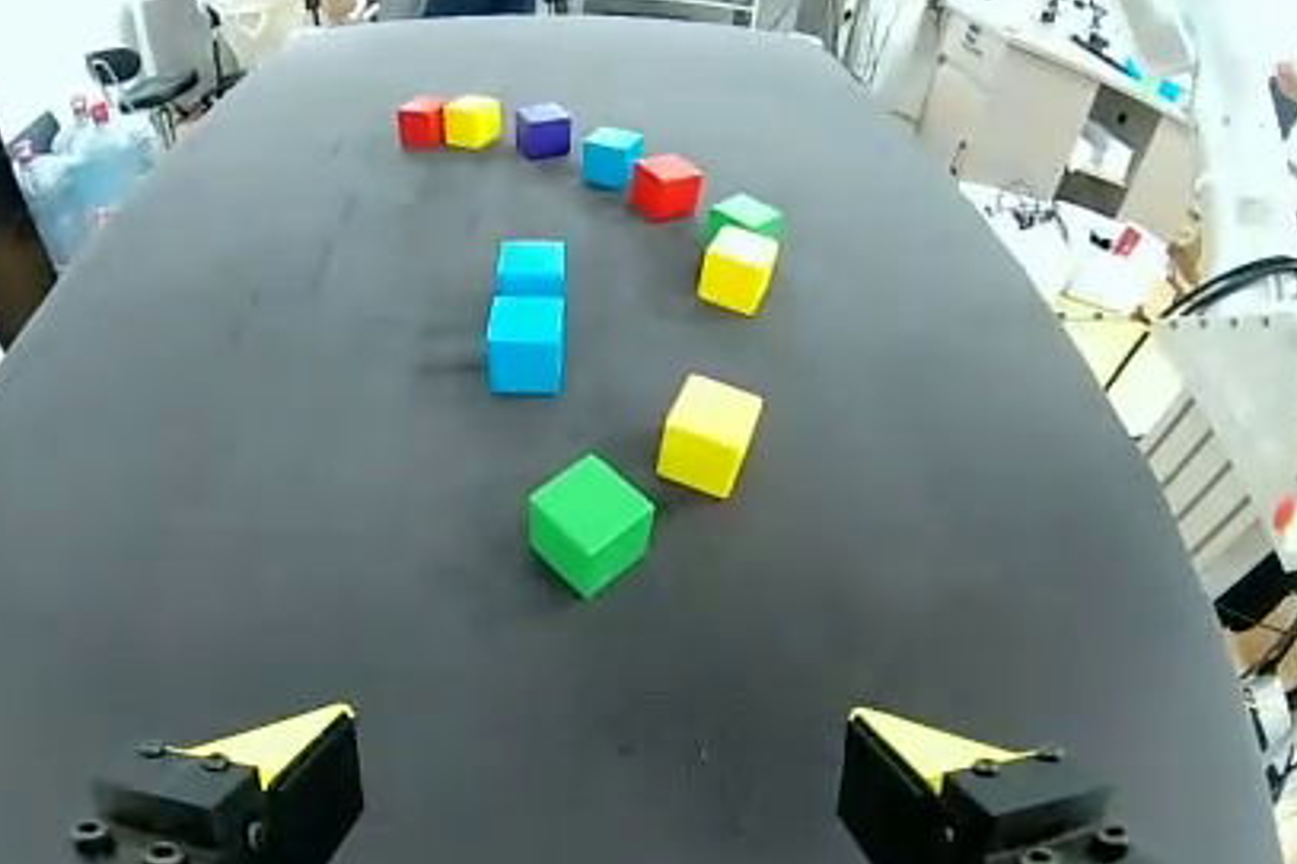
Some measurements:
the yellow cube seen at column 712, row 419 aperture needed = 1.2 inches
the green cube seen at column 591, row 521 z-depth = 8.5 inches
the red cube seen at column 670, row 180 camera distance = 14.3 inches
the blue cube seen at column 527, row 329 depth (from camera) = 10.7 inches
